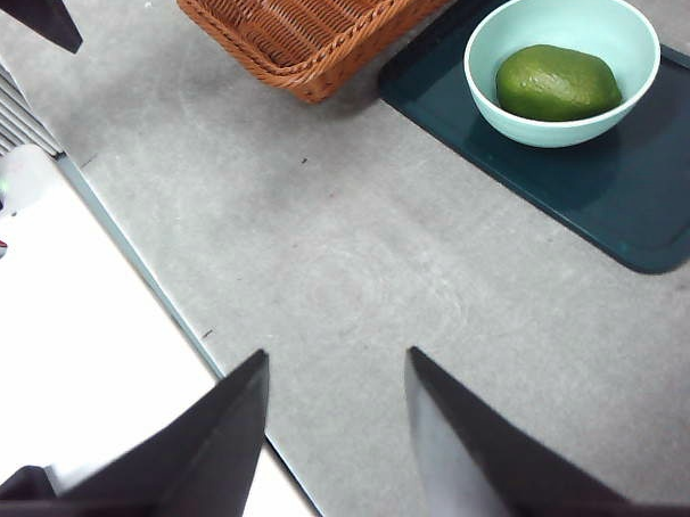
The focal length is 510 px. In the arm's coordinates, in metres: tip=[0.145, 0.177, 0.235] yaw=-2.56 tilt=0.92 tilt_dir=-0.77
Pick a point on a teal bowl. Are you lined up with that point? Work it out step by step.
Teal bowl: pixel (576, 18)
Where the gripper would land if lowered straight down: (430, 467)
Gap right in the picture ≈ 0.133 m
Gap up in the picture ≈ 0.286 m
Picture right, in the arm's axes = (cos(yaw), sin(yaw)) = (cos(-2.56), sin(-2.56)) = (-0.836, -0.549)
Picture up, in the arm's axes = (-sin(yaw), cos(yaw)) = (0.549, -0.836)
Move = gap right × picture right + gap up × picture up = 0.133 × (-0.836, -0.549) + 0.286 × (0.549, -0.836) = (0.046, -0.312) m
Target = tip + move = (0.145, 0.177) + (0.046, -0.312) = (0.191, -0.135) m
Length of the move = √(0.046² + (-0.312)²) = 0.315 m
Lined up (within 0.02 m)? 0.315 ≥ 0.02, so no
